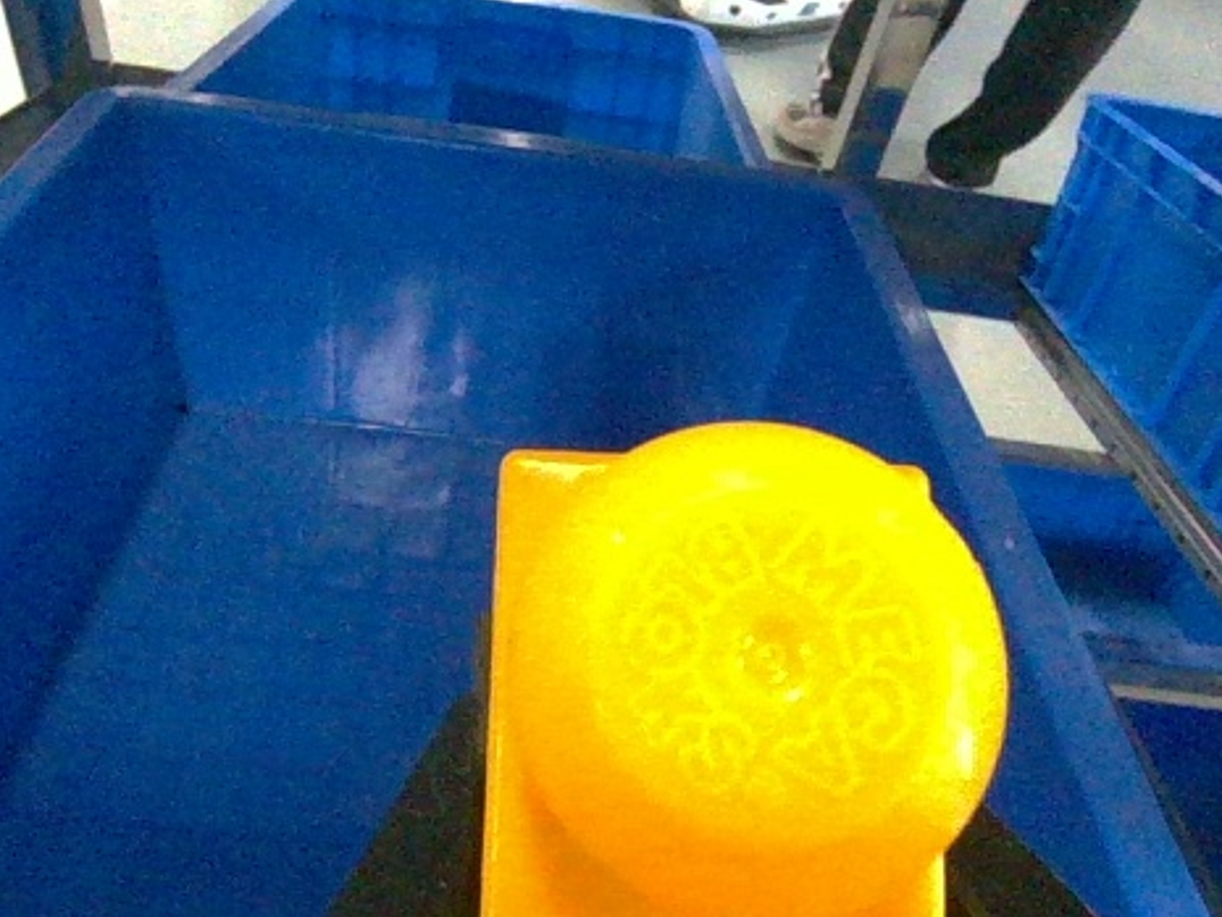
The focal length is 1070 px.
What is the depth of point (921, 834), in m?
0.07
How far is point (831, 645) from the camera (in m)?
0.07
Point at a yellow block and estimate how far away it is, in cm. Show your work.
Pixel: (739, 713)
Edges: (486, 758), (990, 781)
Span in pixels = √((990 − 486)² + (781 − 758)²) = 505 px
Physical span ≈ 3.2 cm
Distance = focal length × physical span ÷ span in pixels = 1070 × 3.2 ÷ 505 = 6.8 cm
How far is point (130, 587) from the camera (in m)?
0.48
